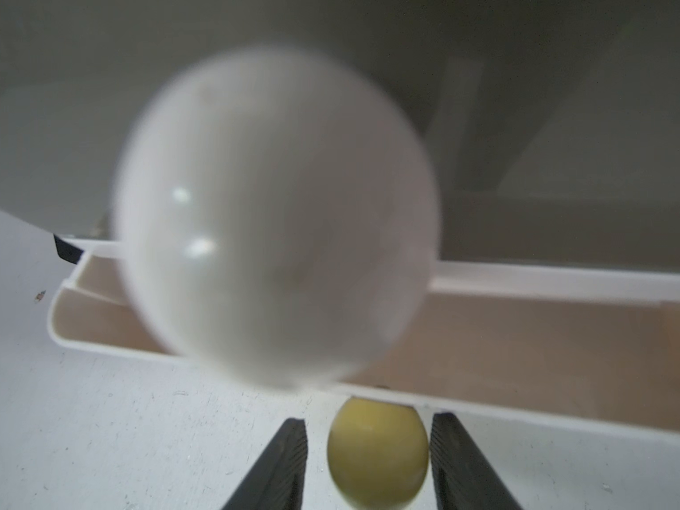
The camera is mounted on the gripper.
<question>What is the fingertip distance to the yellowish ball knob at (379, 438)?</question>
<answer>1.5 centimetres</answer>
